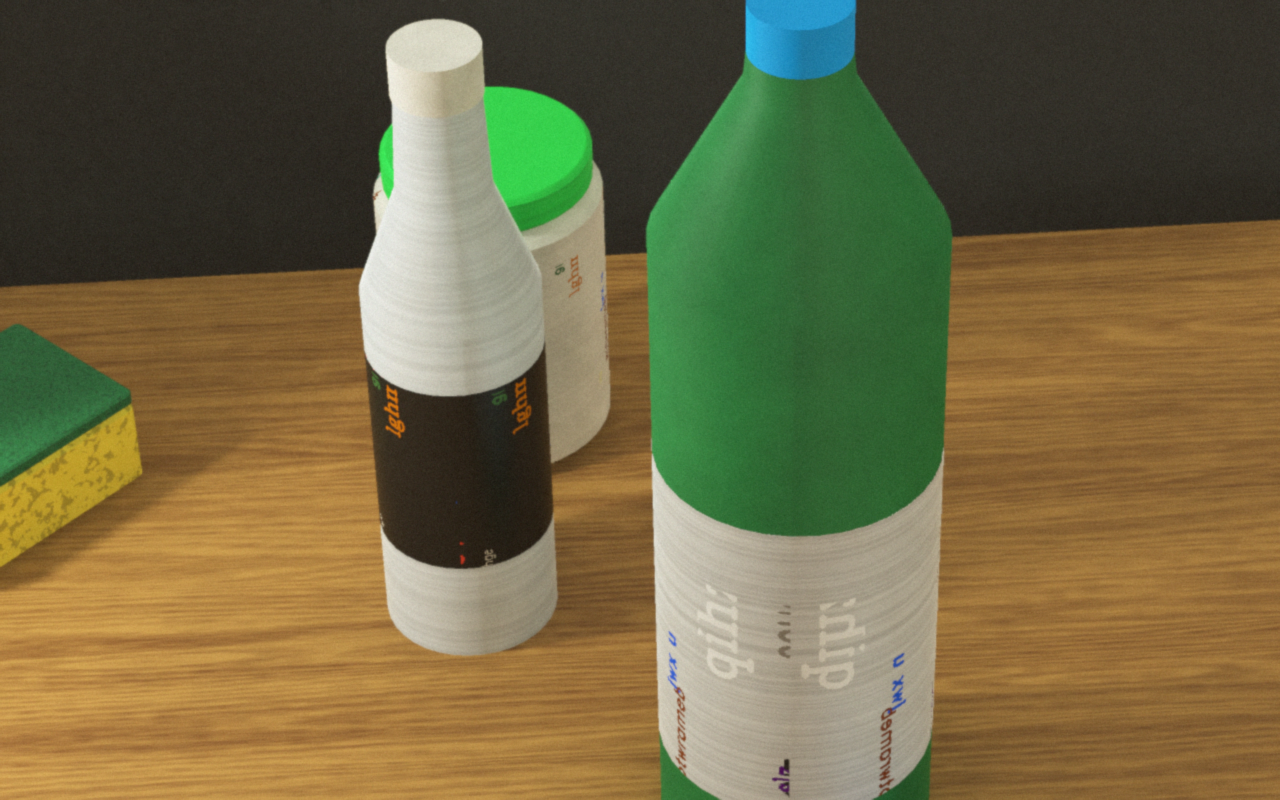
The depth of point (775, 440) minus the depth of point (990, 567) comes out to -24 centimetres.
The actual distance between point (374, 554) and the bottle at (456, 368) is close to 14 centimetres.
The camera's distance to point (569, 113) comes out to 125 centimetres.
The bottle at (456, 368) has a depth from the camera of 114 centimetres.
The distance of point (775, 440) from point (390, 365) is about 19 centimetres.
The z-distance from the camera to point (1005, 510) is 127 centimetres.
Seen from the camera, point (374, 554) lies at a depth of 126 centimetres.
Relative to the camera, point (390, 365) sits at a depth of 114 centimetres.
